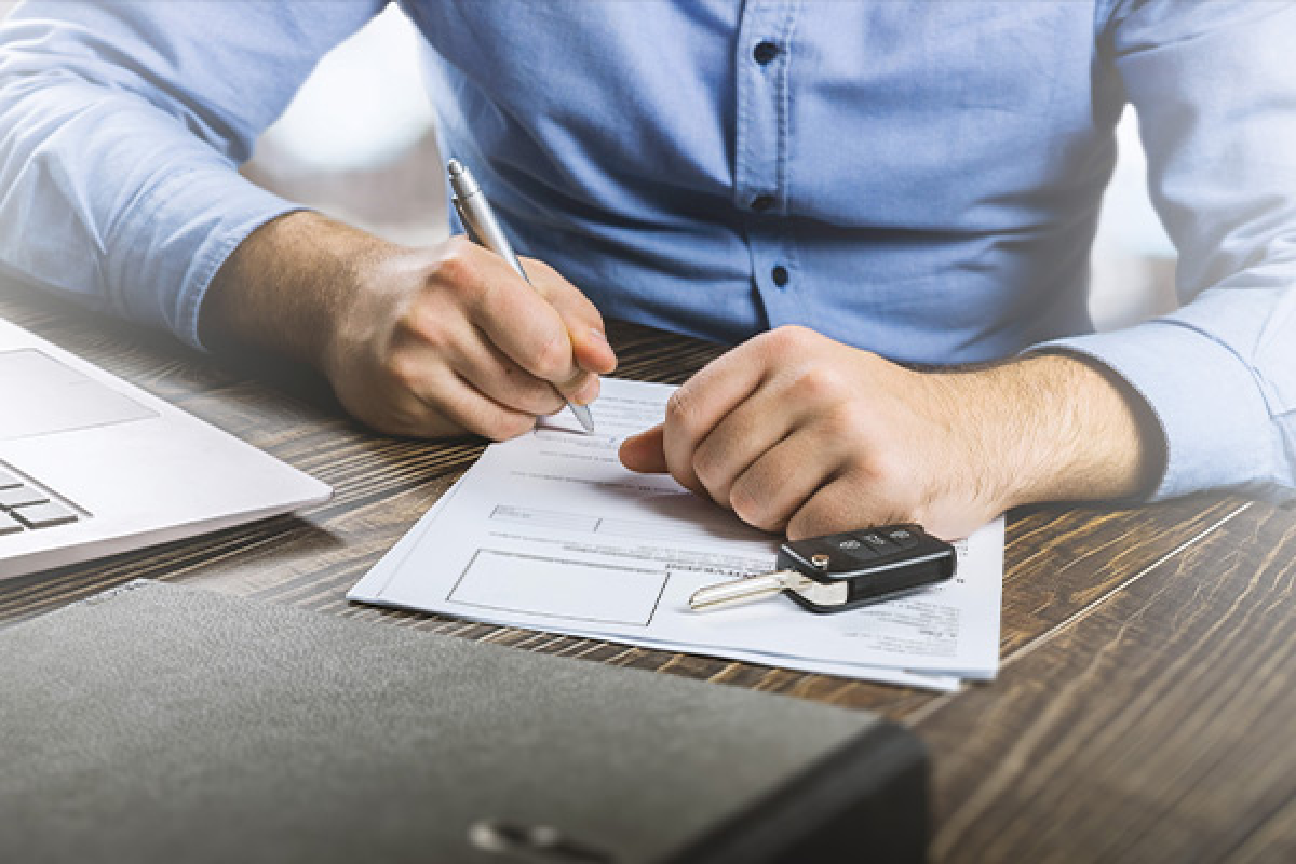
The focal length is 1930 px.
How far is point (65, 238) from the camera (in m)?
0.929
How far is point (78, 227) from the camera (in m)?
0.928
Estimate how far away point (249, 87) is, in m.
1.076
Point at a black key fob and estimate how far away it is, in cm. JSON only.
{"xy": [843, 571], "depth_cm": 64.2}
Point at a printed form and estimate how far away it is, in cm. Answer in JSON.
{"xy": [653, 567], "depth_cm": 67.4}
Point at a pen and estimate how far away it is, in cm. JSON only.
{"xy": [491, 238], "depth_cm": 81.2}
